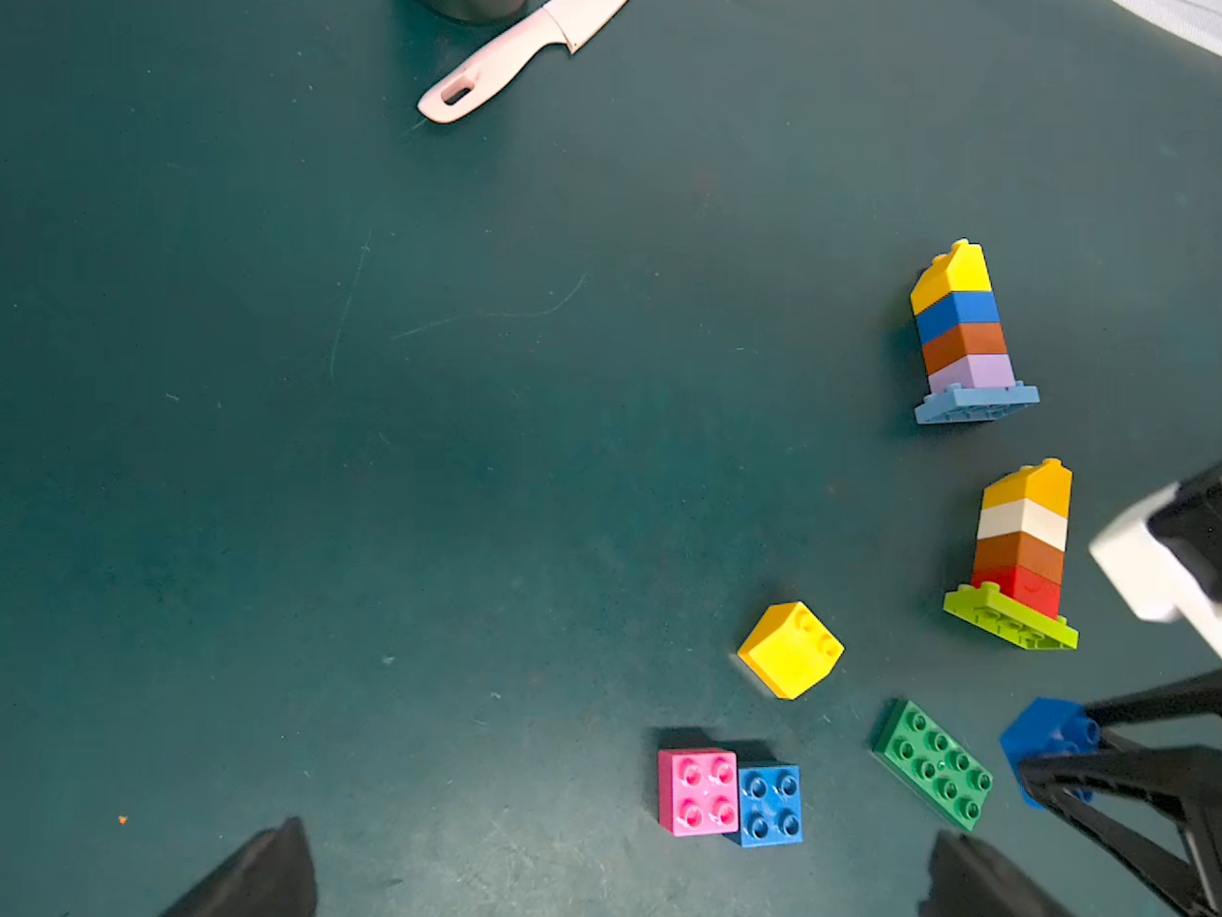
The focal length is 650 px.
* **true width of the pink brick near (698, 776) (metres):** 0.04
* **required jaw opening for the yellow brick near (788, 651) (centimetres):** 4
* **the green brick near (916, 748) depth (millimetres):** 334
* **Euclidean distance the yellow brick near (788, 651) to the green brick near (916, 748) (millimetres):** 92
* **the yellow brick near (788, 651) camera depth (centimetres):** 31
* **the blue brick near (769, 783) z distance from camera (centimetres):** 31
